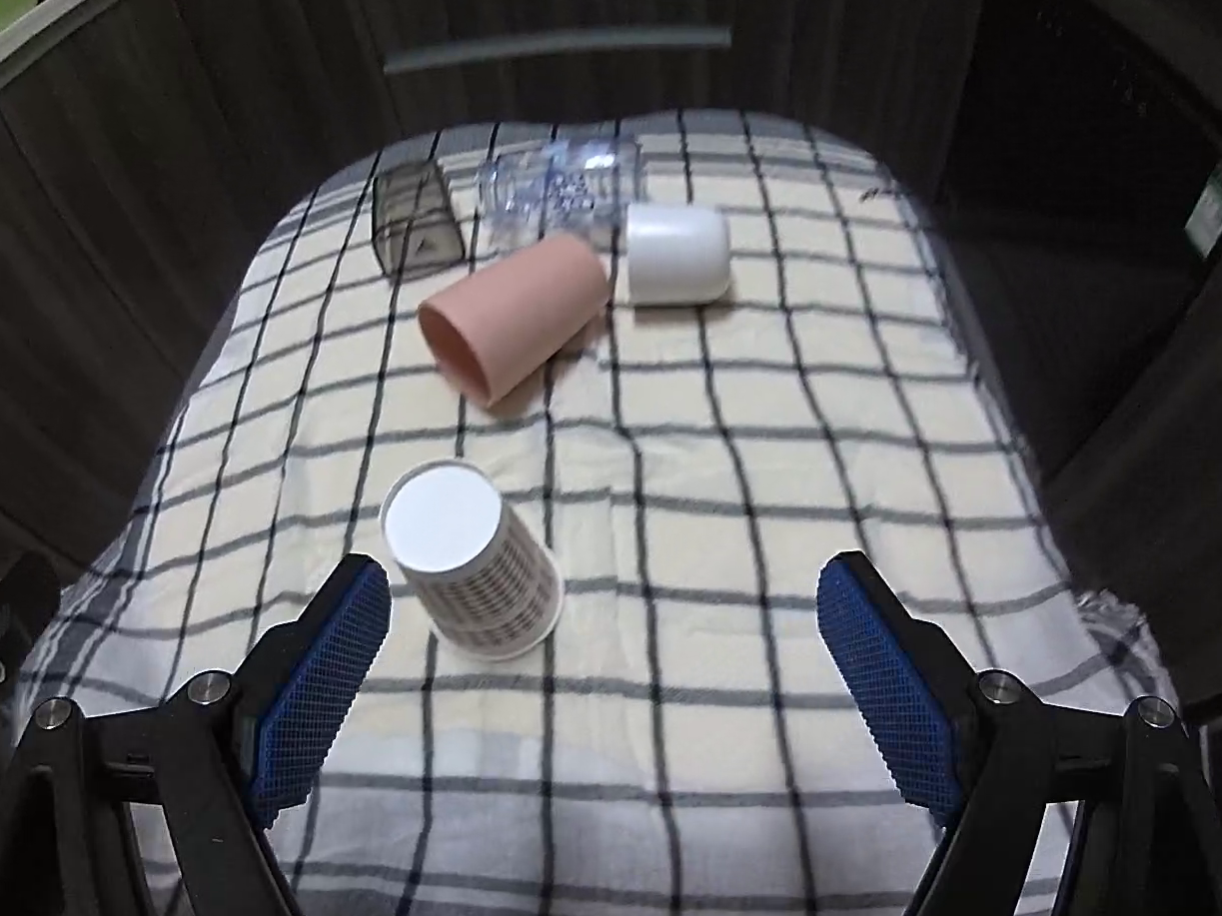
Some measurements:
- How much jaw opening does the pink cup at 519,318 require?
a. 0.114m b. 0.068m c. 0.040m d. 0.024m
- b
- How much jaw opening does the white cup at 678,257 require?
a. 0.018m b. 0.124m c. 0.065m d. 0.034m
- c
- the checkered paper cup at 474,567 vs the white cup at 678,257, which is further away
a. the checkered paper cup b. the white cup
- b
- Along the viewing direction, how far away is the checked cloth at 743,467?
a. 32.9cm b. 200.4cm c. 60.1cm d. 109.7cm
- a
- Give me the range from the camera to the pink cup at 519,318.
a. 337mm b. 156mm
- a
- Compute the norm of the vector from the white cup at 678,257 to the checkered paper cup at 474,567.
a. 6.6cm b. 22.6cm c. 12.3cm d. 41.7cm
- b
